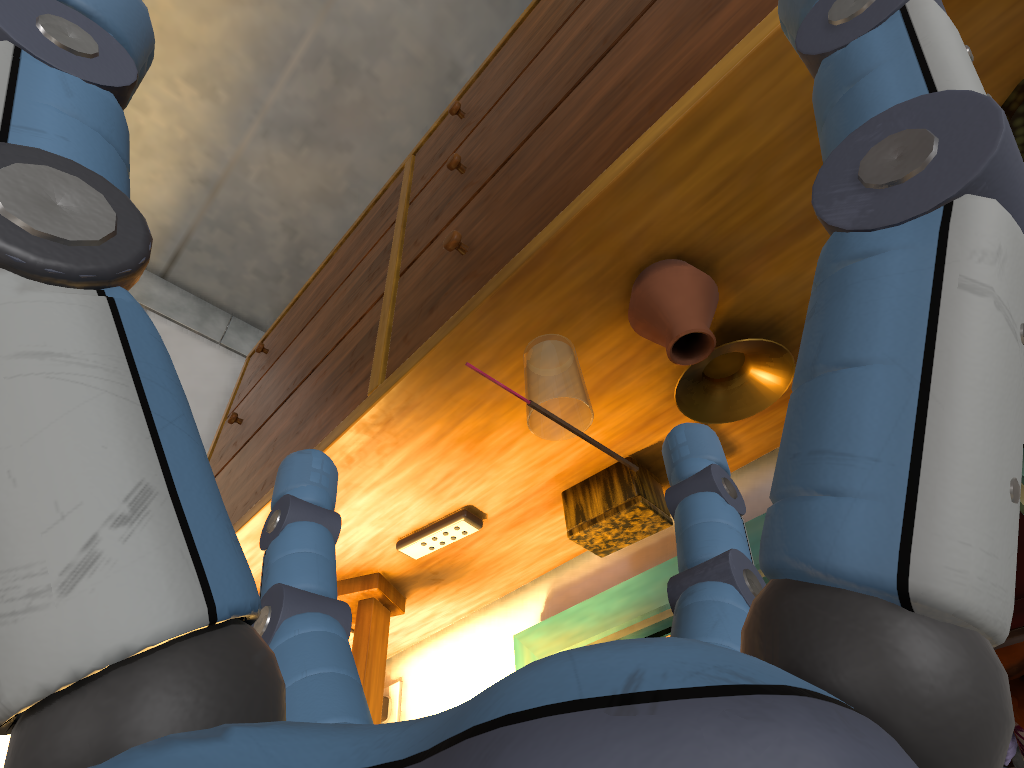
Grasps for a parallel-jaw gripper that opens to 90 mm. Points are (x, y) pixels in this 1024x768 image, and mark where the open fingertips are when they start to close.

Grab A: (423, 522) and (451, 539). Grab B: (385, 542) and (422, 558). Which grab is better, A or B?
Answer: A

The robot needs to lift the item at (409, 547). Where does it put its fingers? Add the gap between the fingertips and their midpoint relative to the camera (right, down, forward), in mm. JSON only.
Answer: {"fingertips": [[419, 517], [463, 540]], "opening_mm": 85, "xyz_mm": [-97, 201, 775]}

